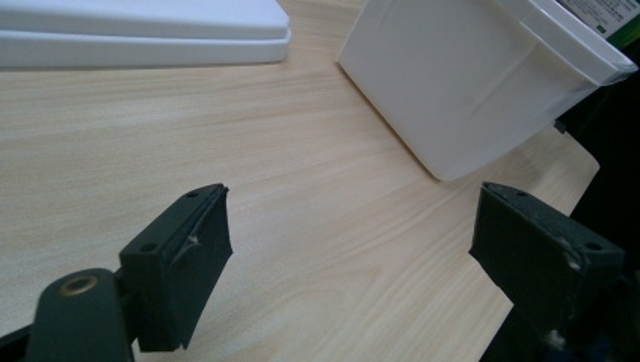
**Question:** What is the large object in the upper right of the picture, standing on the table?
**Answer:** It is a white plastic container.

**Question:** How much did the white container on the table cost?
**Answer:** The photo doesn't show what it cost, so I can't tell.

**Question:** What's the camera's distance to the bin at (459,83)? (Unit: inches) Digits only.
**Answer:** 10.5

**Question:** How far off is point (308,26) from whoever took this picture? (Unit: inches) Digits only.
**Answer:** 15.4

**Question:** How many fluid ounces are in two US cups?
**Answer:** 16 fluid ounces

**Question:** How far is point (456,213) from where the picture was taken? (Unit: inches) Digits only.
**Answer:** 12.0

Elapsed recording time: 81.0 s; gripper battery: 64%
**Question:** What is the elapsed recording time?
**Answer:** 81.0 s

**Question:** Need depth of point (456,59) from the camera. (Unit: inches) Digits only.
**Answer:** 10.3

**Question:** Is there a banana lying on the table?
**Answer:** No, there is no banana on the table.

